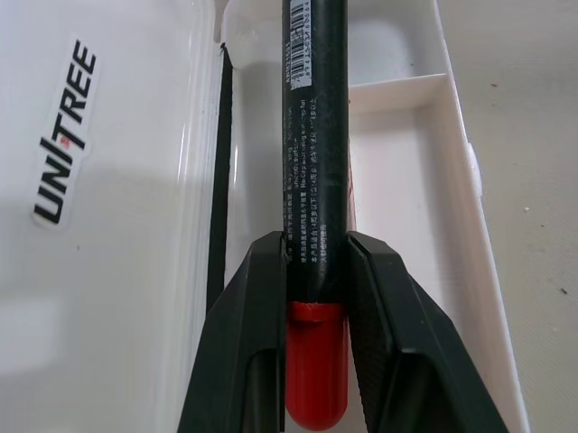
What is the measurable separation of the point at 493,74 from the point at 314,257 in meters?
0.116

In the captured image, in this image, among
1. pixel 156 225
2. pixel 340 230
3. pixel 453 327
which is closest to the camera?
pixel 453 327

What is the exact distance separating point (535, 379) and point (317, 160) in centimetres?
9.5

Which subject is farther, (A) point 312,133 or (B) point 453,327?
(A) point 312,133

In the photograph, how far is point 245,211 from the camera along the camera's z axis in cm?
13.7

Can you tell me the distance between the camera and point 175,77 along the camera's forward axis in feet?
0.479

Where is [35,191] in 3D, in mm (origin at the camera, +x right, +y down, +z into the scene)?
(-66, -7, 93)

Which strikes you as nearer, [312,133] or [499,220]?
[312,133]

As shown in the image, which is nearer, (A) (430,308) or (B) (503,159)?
(A) (430,308)

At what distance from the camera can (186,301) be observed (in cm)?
12.3

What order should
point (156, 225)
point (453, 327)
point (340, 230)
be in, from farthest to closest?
point (156, 225) > point (340, 230) > point (453, 327)

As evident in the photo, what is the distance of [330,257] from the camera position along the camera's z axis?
0.291ft

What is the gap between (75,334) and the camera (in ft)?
0.310

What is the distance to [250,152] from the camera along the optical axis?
146 mm

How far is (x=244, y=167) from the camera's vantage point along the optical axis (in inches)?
5.67

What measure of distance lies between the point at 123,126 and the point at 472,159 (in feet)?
0.409

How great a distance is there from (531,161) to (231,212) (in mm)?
113

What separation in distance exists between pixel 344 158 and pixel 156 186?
6.9 centimetres

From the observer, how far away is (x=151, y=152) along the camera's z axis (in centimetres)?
12.7

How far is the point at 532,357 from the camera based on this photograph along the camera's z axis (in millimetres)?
110

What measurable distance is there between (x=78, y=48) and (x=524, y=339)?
0.555ft

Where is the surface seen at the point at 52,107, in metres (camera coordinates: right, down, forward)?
(-0.067, -0.031, 0.100)

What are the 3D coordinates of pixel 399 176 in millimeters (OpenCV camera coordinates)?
(42, -16, 136)
